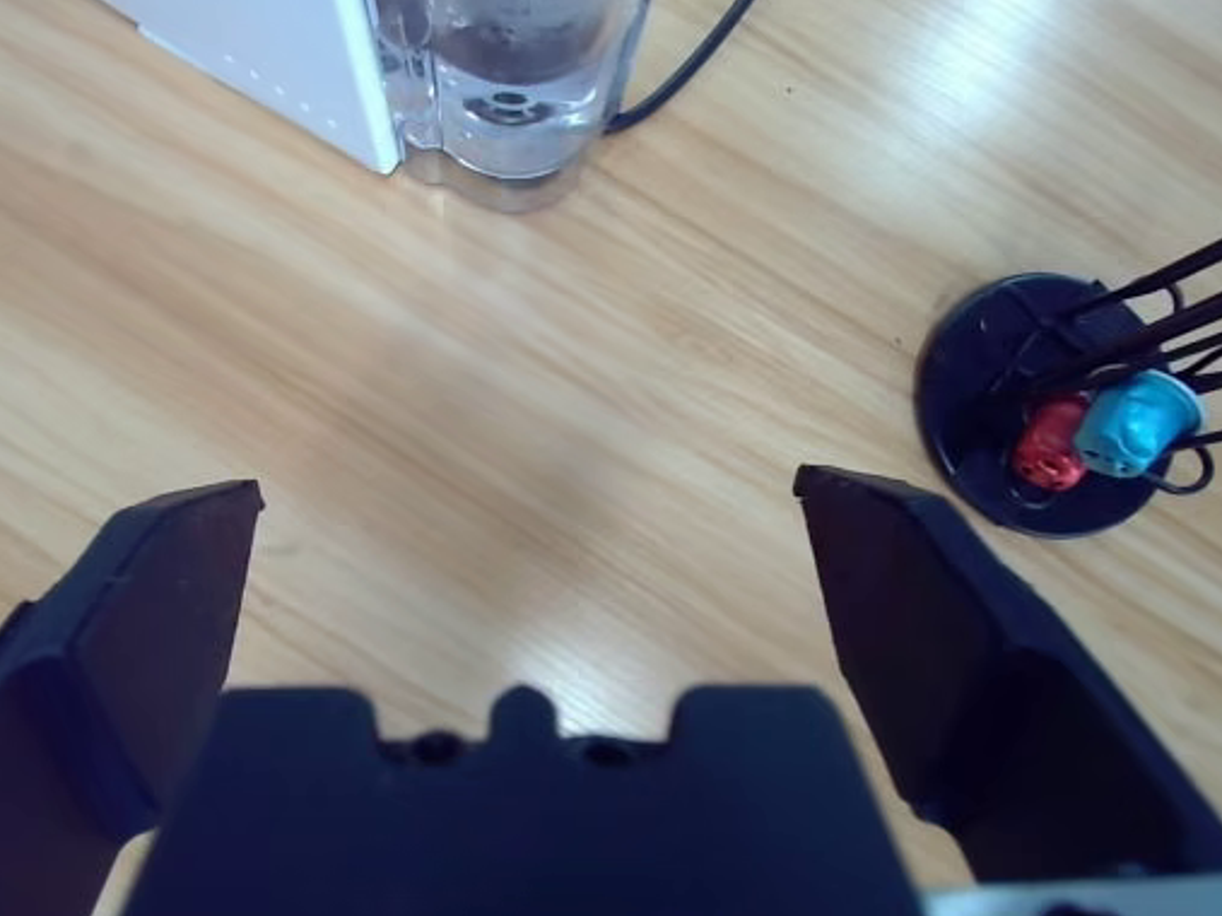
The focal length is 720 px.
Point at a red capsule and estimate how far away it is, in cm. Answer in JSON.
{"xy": [1049, 447], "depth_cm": 25.8}
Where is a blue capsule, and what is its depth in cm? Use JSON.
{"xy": [1134, 415], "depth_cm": 22.3}
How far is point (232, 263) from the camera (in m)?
0.29
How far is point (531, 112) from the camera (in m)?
0.24
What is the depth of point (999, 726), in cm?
7.7
